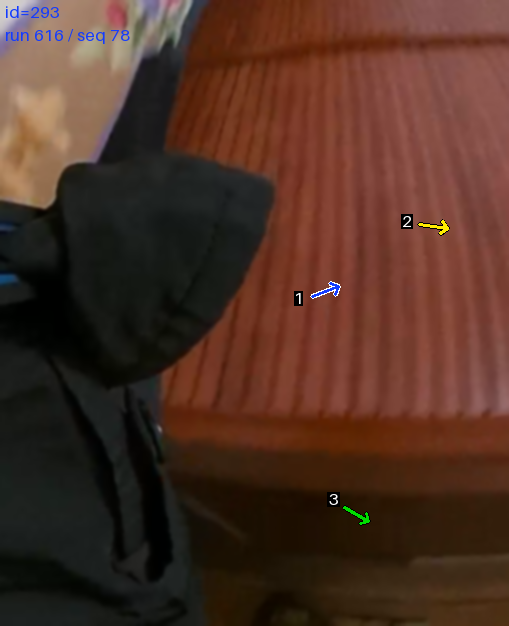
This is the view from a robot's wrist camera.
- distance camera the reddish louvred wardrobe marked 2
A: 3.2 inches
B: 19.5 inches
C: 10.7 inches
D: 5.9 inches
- B
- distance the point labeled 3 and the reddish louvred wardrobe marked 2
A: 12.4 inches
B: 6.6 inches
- A
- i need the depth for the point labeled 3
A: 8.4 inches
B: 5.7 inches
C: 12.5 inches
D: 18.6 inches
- D
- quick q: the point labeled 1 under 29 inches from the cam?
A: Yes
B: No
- A
